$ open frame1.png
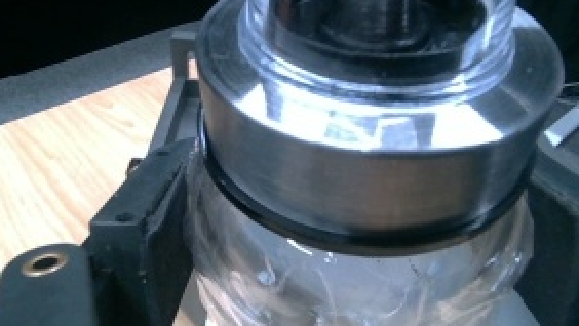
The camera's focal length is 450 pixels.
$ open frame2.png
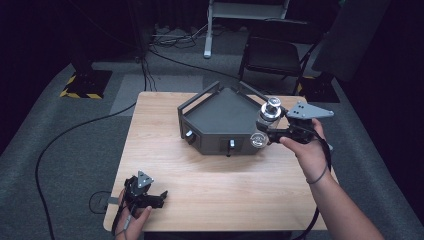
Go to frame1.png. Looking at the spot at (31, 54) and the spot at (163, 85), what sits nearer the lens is the spot at (163, 85).
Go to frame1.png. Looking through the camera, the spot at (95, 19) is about 158.3cm away.
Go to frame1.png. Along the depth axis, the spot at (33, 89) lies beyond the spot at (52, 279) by 151.7cm.
